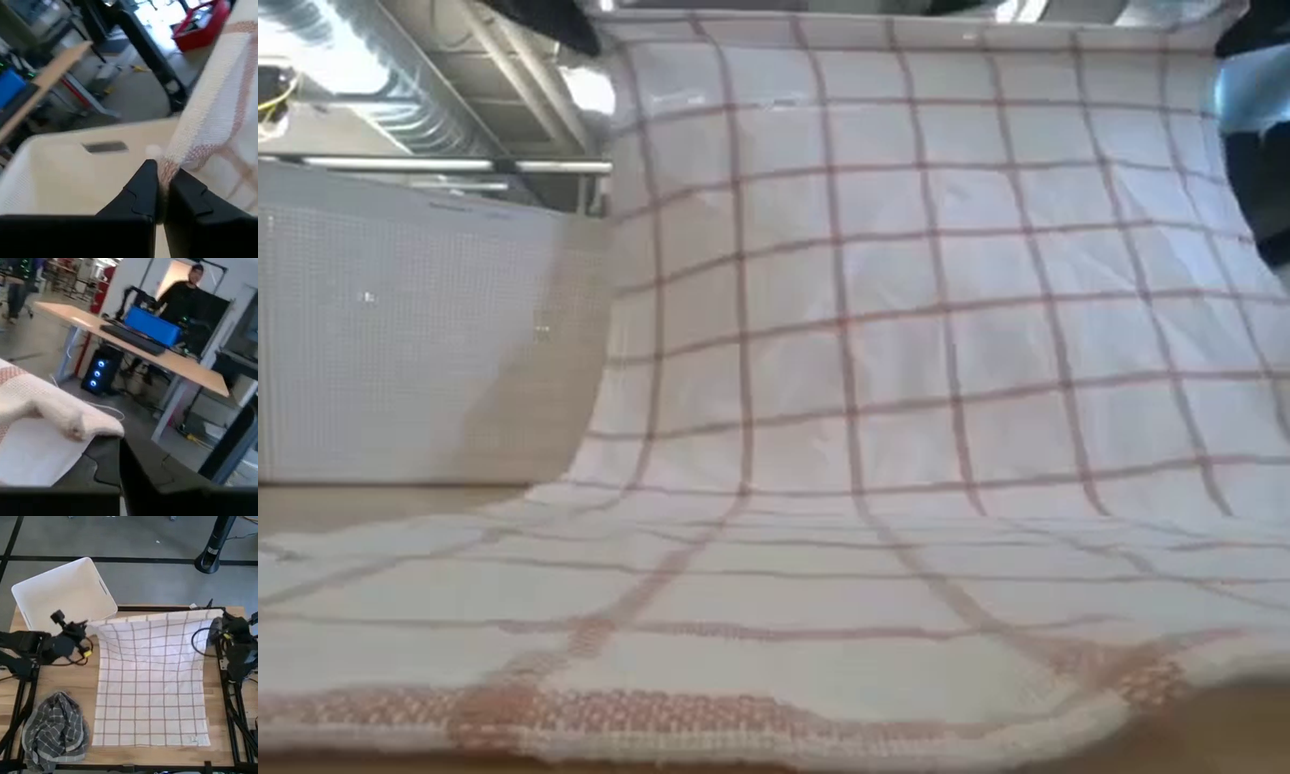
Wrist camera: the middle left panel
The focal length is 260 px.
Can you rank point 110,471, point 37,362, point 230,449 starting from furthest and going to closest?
point 37,362, point 230,449, point 110,471

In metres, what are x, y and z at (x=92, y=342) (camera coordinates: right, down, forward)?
(-0.507, -0.597, 3.475)

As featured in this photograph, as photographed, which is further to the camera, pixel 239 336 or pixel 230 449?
pixel 239 336

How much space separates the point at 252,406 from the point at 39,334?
3729mm

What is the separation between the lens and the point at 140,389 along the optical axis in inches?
152.54

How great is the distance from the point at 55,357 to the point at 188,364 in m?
1.875

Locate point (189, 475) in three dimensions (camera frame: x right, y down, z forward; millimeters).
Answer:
(15, 22, 66)

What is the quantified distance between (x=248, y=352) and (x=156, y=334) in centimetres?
133.7

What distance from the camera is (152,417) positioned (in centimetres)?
335.8

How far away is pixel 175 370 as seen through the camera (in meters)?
2.325

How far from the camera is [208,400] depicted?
4224mm

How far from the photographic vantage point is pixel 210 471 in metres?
1.564

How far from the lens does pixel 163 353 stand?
274.8 cm

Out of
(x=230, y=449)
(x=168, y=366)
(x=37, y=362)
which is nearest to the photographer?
(x=230, y=449)

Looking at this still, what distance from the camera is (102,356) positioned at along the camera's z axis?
3.069 m

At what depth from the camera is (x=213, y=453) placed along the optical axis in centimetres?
157.8

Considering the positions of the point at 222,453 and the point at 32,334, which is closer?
the point at 222,453

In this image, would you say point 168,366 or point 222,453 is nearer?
point 222,453

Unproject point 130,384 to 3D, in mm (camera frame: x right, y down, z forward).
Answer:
(5, -40, 3847)

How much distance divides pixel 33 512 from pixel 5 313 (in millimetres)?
4856

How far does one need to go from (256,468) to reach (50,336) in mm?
3622

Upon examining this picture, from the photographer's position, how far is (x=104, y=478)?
0.201ft

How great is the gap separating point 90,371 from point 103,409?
530 mm
